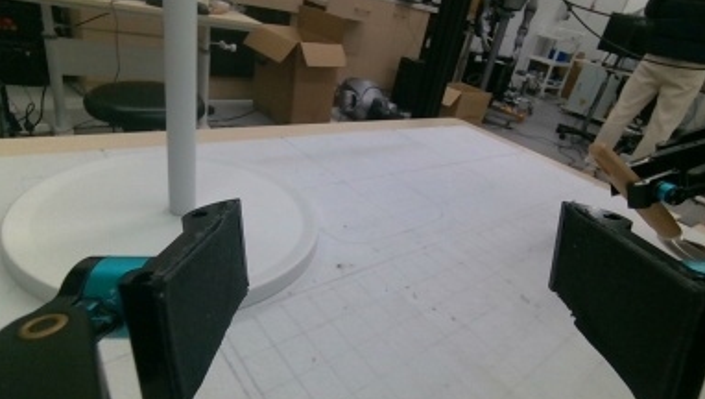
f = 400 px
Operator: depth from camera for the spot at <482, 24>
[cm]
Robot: Close to 340.2 cm.
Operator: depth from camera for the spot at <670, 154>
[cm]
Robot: Close to 35.0 cm.
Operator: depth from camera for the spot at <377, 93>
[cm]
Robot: Close to 262.4 cm.
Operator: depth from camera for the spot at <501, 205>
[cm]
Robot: Close to 45.8 cm.
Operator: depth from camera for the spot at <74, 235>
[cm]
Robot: Close to 26.0 cm.
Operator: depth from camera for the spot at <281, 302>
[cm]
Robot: Close to 25.8 cm.
